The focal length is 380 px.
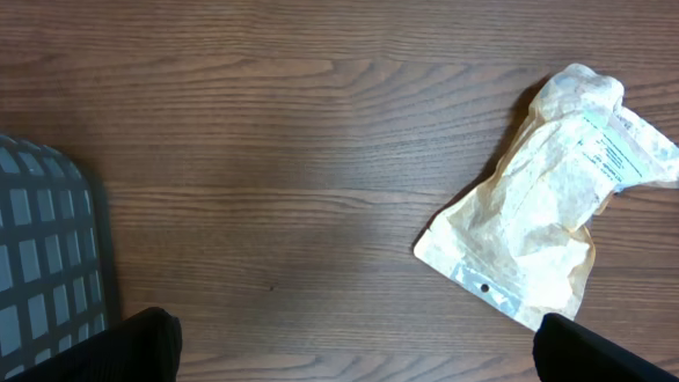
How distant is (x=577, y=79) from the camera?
320 mm

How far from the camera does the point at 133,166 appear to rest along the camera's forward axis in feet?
1.19

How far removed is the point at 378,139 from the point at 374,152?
1.3 cm

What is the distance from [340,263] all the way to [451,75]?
21.0 centimetres

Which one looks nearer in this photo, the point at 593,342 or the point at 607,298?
the point at 593,342

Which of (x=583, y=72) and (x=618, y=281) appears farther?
(x=618, y=281)

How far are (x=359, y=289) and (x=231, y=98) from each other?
22.0 cm

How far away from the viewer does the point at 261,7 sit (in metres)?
0.36

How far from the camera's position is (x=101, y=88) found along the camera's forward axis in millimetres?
363

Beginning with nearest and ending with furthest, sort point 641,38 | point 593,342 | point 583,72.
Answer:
point 593,342
point 583,72
point 641,38

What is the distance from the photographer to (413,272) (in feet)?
1.19

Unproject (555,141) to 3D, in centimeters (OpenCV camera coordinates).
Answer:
(18.2, -4.1, 30.9)

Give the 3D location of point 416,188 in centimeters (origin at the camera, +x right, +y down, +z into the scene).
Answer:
(7.5, -0.3, 36.1)

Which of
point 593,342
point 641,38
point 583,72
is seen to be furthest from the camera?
point 641,38

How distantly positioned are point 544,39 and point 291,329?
1.223ft

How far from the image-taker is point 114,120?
363 millimetres

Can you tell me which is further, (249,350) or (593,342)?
(249,350)

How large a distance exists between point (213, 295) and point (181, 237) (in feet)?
0.21

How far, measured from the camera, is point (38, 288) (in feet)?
0.83

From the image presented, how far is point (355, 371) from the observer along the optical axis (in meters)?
0.36

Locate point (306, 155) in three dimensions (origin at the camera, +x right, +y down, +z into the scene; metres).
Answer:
(-0.031, -0.034, 0.361)

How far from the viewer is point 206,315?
0.37m

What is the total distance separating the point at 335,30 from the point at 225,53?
0.349ft
